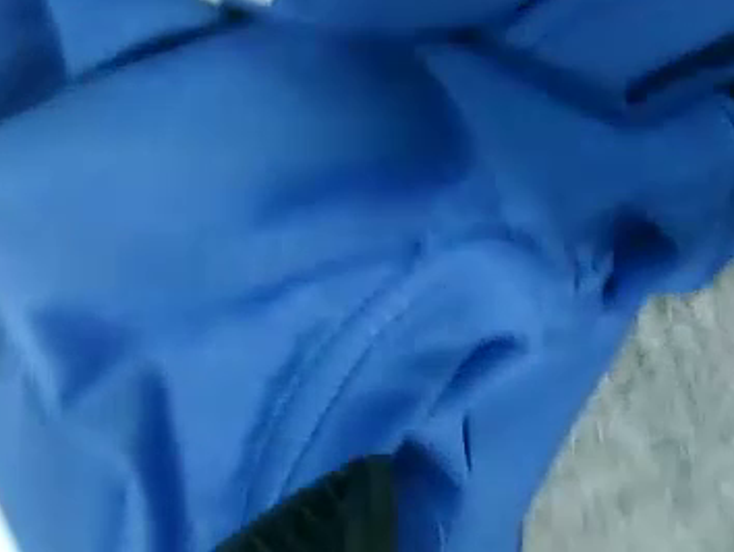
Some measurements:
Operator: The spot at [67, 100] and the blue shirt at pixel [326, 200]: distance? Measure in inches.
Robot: about 1.7 in
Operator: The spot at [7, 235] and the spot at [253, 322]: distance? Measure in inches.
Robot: about 1.8 in
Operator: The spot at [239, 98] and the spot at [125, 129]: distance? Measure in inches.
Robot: about 0.7 in
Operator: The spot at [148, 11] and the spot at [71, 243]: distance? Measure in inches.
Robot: about 1.5 in
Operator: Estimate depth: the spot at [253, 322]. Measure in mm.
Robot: about 177 mm
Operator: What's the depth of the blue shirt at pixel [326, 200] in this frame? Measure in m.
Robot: about 0.161 m
